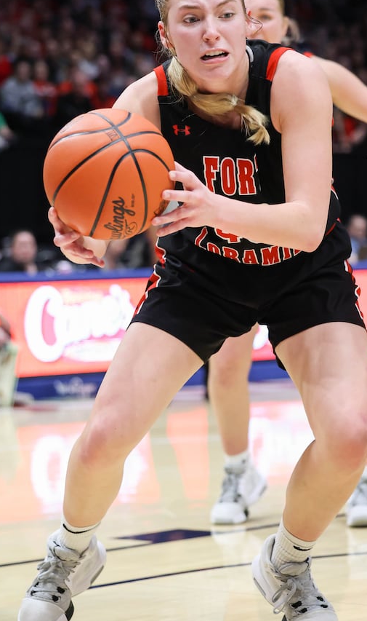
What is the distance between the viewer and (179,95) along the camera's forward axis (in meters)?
2.94

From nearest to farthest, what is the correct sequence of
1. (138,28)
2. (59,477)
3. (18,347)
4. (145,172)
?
(145,172) < (59,477) < (18,347) < (138,28)

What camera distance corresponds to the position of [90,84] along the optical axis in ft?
41.5

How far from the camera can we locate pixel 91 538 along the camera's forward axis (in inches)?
119

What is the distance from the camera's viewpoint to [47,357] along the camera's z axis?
28.6 ft

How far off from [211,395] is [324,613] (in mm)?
1606

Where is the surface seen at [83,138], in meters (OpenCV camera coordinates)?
(-0.24, -0.42, 2.59)

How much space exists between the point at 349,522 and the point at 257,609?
118 centimetres

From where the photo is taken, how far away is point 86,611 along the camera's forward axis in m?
3.23

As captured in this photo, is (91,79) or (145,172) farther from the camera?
(91,79)

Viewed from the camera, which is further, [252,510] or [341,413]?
[252,510]

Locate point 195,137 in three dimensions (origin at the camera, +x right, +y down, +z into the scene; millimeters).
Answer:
(32, -481, 2945)

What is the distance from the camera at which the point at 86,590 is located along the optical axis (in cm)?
336

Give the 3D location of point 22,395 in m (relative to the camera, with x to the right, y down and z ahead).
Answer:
(-1.32, 0.70, 8.68)

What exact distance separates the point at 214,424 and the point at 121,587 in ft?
13.1

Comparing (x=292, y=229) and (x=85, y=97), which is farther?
(x=85, y=97)

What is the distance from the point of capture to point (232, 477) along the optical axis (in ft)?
14.8

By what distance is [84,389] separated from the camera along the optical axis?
8.87 m

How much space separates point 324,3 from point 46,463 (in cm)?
1426

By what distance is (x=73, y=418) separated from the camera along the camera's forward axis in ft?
25.4

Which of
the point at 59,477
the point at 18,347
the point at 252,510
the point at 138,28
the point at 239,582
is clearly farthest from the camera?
the point at 138,28

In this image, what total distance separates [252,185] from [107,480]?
895 millimetres

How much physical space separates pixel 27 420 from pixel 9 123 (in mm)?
4920
